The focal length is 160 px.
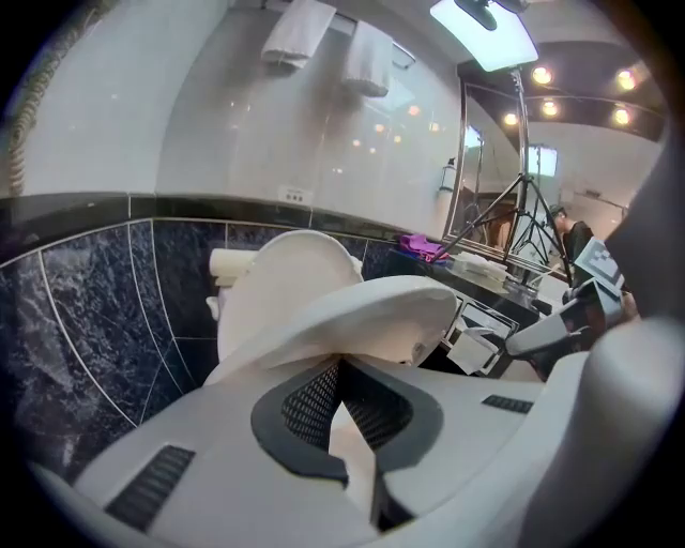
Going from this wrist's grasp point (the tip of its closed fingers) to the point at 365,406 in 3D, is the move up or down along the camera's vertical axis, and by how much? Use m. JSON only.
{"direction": "down", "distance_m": 0.024}

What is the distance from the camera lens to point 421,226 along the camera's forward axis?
0.676 metres

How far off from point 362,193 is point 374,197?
1.98 inches

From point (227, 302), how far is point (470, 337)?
57.9cm

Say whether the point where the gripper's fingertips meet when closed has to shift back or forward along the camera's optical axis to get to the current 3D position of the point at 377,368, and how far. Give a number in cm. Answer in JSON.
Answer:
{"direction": "back", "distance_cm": 2.9}

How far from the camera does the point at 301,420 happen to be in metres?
0.062

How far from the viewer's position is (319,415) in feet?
0.249

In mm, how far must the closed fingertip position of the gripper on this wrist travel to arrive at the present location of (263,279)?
231

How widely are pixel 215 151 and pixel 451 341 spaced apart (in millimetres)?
847

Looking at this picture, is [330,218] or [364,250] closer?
[330,218]

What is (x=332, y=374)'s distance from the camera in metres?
0.089

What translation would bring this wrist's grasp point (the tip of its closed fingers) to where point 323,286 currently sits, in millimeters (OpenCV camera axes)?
(-39, -23, 234)

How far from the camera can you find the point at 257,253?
0.270 m

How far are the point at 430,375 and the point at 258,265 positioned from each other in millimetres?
289

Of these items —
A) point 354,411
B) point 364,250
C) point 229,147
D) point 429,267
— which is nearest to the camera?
point 354,411

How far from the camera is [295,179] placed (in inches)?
16.41

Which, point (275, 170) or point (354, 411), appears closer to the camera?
point (354, 411)

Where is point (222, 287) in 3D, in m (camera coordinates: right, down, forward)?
(-0.275, 0.036, 0.334)

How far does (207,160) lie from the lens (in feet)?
0.986

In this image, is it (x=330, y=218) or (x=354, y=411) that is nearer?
(x=354, y=411)

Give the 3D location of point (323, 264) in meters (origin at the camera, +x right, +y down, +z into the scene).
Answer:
(-0.031, -0.015, 0.339)

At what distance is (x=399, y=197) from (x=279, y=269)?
0.531m

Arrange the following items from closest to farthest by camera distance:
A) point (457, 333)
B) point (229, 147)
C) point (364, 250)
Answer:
1. point (229, 147)
2. point (457, 333)
3. point (364, 250)

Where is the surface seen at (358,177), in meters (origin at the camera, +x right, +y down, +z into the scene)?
(0.065, -0.313, 0.485)

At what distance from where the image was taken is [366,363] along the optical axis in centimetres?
8.8

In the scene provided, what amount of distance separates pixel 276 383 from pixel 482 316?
0.489 metres

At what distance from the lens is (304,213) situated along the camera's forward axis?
0.461 m
